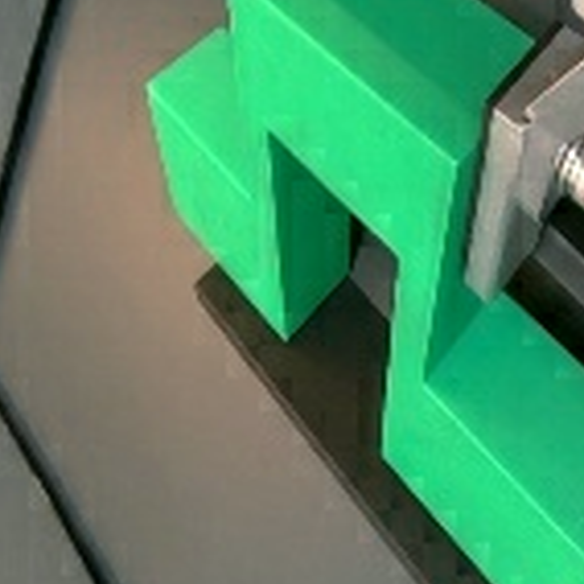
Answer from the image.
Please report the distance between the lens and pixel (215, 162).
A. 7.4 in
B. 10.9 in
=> A
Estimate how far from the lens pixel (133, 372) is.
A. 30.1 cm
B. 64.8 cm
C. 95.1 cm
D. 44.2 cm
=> A
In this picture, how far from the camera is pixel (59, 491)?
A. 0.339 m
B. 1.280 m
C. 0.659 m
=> A
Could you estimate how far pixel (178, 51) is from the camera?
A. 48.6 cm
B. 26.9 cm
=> B
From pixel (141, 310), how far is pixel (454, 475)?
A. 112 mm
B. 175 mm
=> B
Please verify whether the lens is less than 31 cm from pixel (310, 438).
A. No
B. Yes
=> B
